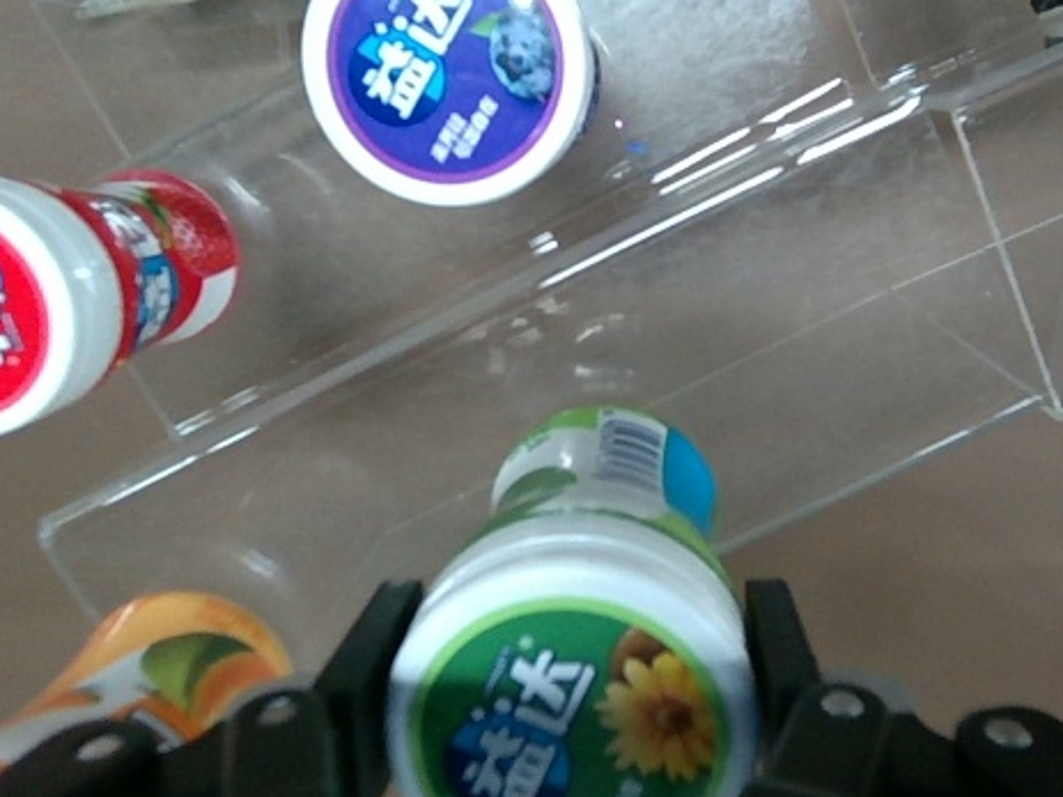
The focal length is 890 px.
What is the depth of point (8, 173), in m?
0.344
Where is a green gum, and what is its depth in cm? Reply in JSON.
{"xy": [572, 690], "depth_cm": 12.4}
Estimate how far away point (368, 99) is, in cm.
17.0
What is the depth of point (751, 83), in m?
0.328
